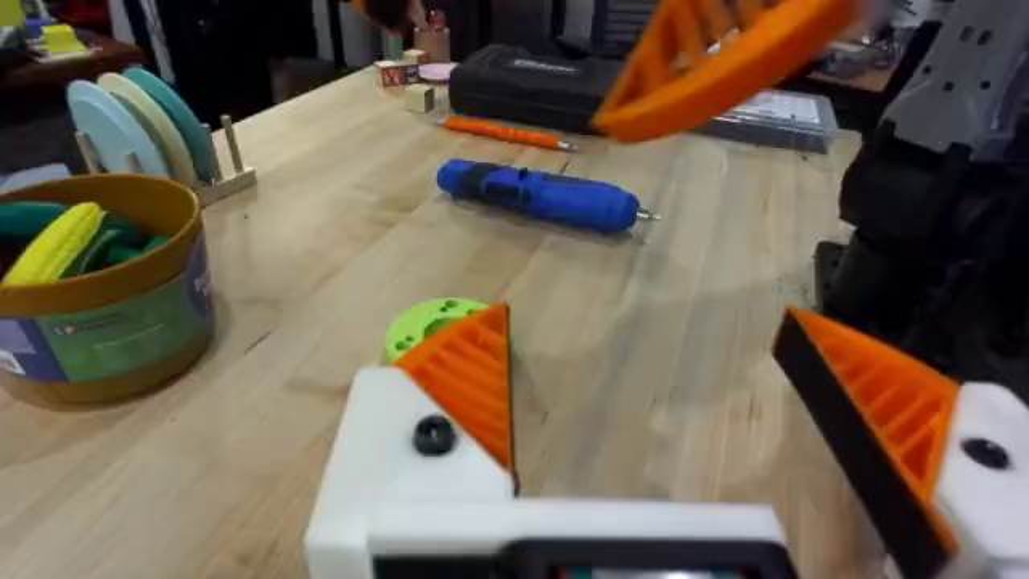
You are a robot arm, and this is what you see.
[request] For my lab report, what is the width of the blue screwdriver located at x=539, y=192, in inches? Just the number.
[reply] 1.8
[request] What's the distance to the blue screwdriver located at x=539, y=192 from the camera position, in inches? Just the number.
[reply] 22.1
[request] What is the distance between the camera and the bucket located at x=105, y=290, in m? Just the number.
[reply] 0.315
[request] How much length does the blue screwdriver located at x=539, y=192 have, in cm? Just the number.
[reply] 22.9
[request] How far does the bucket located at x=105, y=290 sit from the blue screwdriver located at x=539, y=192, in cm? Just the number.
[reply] 36.2
